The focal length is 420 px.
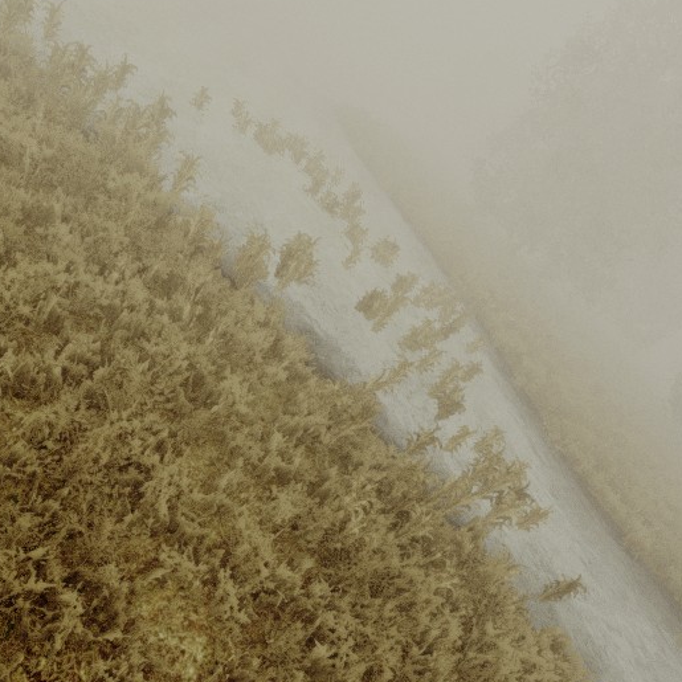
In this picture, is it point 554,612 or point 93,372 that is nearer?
point 93,372

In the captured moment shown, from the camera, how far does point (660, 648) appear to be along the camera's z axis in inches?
315

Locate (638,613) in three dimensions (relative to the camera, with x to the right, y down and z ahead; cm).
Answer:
(596, 544, 836)

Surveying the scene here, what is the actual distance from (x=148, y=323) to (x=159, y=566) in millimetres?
2387

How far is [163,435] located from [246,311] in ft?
8.16

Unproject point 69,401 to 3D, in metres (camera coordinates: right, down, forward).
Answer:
(-1.97, 0.44, 3.11)

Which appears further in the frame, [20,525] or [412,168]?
[412,168]

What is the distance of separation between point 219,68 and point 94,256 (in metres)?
14.3

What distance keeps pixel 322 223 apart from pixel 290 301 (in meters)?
5.04

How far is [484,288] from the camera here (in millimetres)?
15489

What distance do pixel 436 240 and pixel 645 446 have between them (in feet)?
38.3

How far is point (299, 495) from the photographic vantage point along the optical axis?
14.3ft

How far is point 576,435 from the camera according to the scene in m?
11.7

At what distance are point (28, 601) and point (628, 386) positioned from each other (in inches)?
1216

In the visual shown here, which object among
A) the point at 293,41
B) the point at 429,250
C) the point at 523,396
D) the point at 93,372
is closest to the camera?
the point at 93,372

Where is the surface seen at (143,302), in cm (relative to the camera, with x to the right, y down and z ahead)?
(-231, -45, 502)

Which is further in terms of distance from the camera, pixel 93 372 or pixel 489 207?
pixel 489 207

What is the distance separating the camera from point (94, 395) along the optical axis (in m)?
3.96

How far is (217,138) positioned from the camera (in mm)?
11050

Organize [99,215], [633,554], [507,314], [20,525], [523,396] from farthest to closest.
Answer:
[507,314] > [523,396] > [633,554] > [99,215] > [20,525]

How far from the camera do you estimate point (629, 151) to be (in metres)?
21.6

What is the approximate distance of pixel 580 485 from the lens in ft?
35.3

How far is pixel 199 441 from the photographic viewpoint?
408 centimetres
